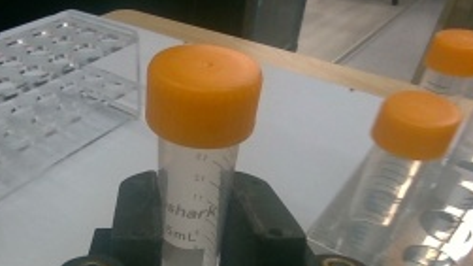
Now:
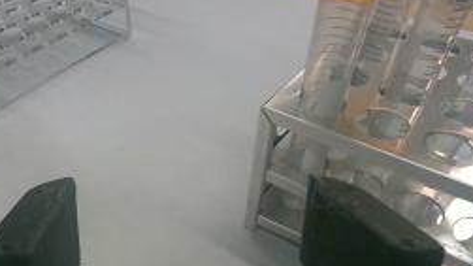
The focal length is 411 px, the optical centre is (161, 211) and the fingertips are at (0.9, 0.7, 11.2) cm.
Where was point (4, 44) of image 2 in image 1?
[16, 127]
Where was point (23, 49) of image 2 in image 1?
[36, 135]
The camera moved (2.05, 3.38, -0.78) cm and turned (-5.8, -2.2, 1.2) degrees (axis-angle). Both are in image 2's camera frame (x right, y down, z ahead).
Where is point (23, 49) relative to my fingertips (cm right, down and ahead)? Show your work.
In image 1: (36, 135)
Lens distortion: small
Corrected for the turn = (36, 135) rotated by (5.8, 2.2, -1.2) degrees = (48, 95)
Shift in y = 95 − 49 = 46 px
Pixels from centre = 95 − 211 = -116 px
Depth = (focal length × move down − pixels from centre × move ahead) ÷ shift = (411 × 3.38 − (-116) × (-0.78)) ÷ 46 = (1389.18 − 90.48) ÷ 46 = 1298.7 ÷ 46 = 28.2 cm
Right of the camera = (x − centre x) × depth ÷ focal length = (23 − 161) × 28.2 ÷ 411 = -9.5 cm
Down from the camera = (y − centre y) × depth ÷ focal length = (49 − 211) × 28.2 ÷ 411 = -11.1 cm
From the fingertips = (right, down, depth) − fingertips = (-9.5, -11.1, 28.2) − (0.9, 0.7, 11.2) = (-10.4, -11.8, 17.0) cm
Between the fingers? no
